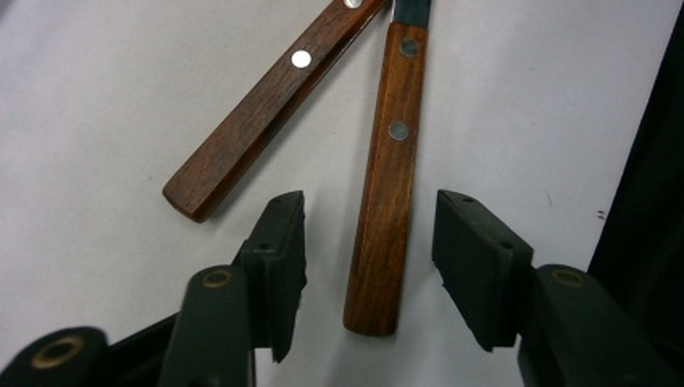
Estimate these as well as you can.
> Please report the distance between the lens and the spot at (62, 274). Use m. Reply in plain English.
The camera sees the spot at (62, 274) at a depth of 0.12 metres.
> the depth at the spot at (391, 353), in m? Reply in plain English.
The picture puts the spot at (391, 353) at a depth of 0.11 metres.
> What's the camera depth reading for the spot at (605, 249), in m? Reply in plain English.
Measured from the camera, the spot at (605, 249) is 0.11 metres away.
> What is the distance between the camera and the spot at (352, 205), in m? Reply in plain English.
The depth of the spot at (352, 205) is 0.12 metres.
